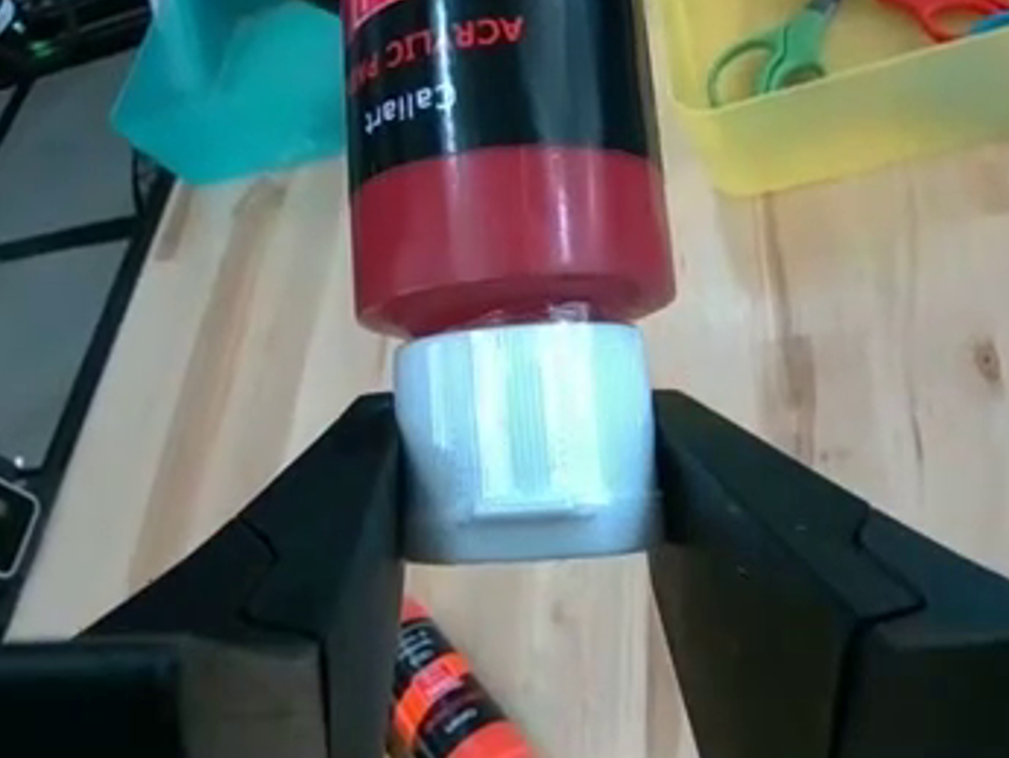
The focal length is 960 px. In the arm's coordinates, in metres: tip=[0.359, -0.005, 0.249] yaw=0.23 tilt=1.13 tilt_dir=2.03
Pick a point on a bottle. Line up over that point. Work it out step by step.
Bottle: pixel (510, 232)
Going straight down, the gripper lands at: (542, 445)
Error right in the picture ≈ 0.009 m, after correcting for the viewing angle (in raw pixels, the point is left of the landing spot)
Error up in the picture ≈ 0.002 m
Picture right, in the arm's axes = (cos(yaw), sin(yaw)) = (cos(0.23), sin(0.23)) = (0.974, 0.228)
Picture up, in the arm's axes = (-sin(yaw), cos(yaw)) = (-0.228, 0.974)
Move = error right × picture right + error up × picture up = 0.009 × (0.974, 0.228) + 0.002 × (-0.228, 0.974) = (0.008, 0.004) m
Target = tip + move = (0.359, -0.005) + (0.008, 0.004) = (0.367, -0.001) m
Length of the move = √(0.008² + 0.004²) = 0.009 m
Lined up already (within 0.02 m)? 0.009 < 0.02, so yes
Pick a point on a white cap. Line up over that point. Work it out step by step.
White cap: pixel (524, 396)
Going straight down, the gripper lands at: (542, 445)
Error right in the picture ≈ 0.006 m
Error up in the picture ≈ -0.009 m, after correcting for the viewing angle (in raw pixels, the point is above the landing spot)
Picture right, in the arm's axes = (cos(yaw), sin(yaw)) = (cos(0.23), sin(0.23)) = (0.974, 0.228)
Picture up, in the arm's axes = (-sin(yaw), cos(yaw)) = (-0.228, 0.974)
Move = error right × picture right + error up × picture up = 0.006 × (0.974, 0.228) + (-0.009) × (-0.228, 0.974) = (0.008, -0.007) m
Target = tip + move = (0.359, -0.005) + (0.008, -0.007) = (0.367, -0.012) m
Length of the move = √(0.008² + (-0.007)²) = 0.011 m
Lined up already (within 0.02 m)? 0.011 < 0.02, so yes
